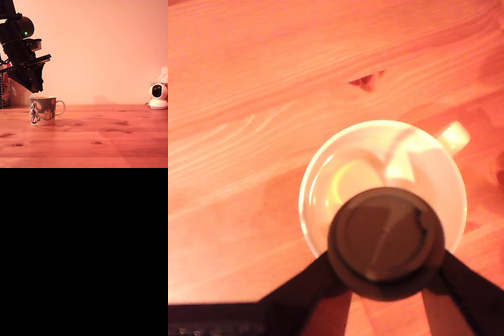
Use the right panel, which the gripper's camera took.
### Can the hand, opened 0.8 inches, get around the dark coffee capsule at 385,242?
nope

